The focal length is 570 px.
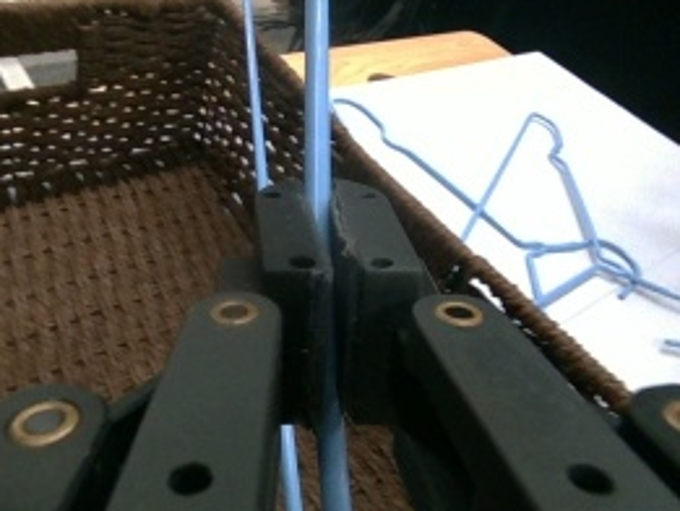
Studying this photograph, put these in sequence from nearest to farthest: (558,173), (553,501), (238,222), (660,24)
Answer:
(553,501) → (238,222) → (558,173) → (660,24)

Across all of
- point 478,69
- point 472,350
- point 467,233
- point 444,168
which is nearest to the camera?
point 472,350

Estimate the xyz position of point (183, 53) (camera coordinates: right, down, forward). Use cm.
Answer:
(-10.0, -12.8, 35.5)

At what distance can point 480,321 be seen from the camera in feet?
0.262

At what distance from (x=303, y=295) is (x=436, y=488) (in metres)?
0.033

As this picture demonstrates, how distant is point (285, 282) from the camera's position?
86 millimetres

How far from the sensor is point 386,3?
1.712 m

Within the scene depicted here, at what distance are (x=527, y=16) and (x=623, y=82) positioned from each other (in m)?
0.310

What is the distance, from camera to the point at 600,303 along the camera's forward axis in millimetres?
441

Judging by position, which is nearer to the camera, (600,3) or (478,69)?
(478,69)

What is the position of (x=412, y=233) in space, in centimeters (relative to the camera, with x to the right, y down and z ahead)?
(3.3, -1.0, 26.7)

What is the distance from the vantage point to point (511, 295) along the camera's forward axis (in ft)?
0.784

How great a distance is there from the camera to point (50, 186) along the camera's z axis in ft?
1.137

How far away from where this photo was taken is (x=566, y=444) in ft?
0.191

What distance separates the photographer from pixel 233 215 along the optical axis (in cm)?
38.3

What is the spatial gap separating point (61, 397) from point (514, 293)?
204 millimetres

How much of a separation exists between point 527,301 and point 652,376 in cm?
22.3

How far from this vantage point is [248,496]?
0.050 metres

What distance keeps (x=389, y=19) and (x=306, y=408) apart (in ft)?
5.748

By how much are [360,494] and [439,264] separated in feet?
0.386

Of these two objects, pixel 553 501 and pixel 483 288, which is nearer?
pixel 553 501

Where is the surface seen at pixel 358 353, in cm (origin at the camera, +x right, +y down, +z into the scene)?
(0.3, 1.5, 8.8)

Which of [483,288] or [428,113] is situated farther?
[428,113]
